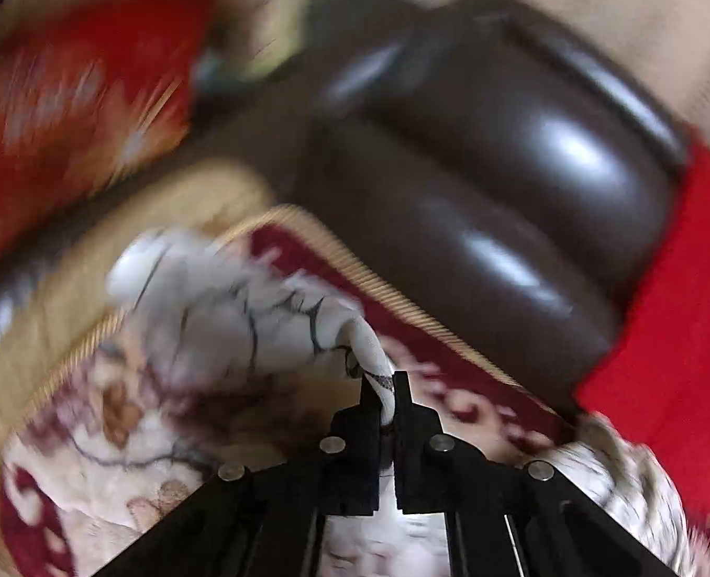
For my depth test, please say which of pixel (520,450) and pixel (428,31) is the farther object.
pixel (428,31)
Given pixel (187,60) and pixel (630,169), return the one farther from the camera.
pixel (630,169)
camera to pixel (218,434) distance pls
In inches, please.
about 7.1 inches
